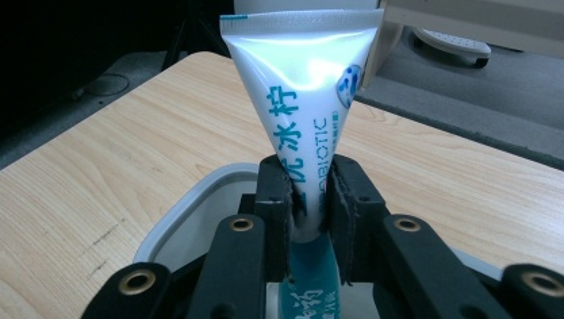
The distance from the camera to the white toothpaste tube at (299, 99) is 3.0 inches.
The camera is separated from the white cup at (191, 215) by 5.3 inches.
The camera's distance to the surface at (154, 19) comes out to 56.1 inches.
The distance from the white toothpaste tube at (299, 99) to the surface at (459, 191) is 10.2 inches.
The camera's distance to the surface at (280, 227) comes out to 3.0 inches.
Looking at the surface at (459, 191) and the surface at (75, 45), the one further back is the surface at (75, 45).
Along the camera's viewing axis, the surface at (8, 208) is 10.2 inches out.
When the surface at (492, 23) and the surface at (430, 58) are compared by distance to the camera, the closer is the surface at (492, 23).
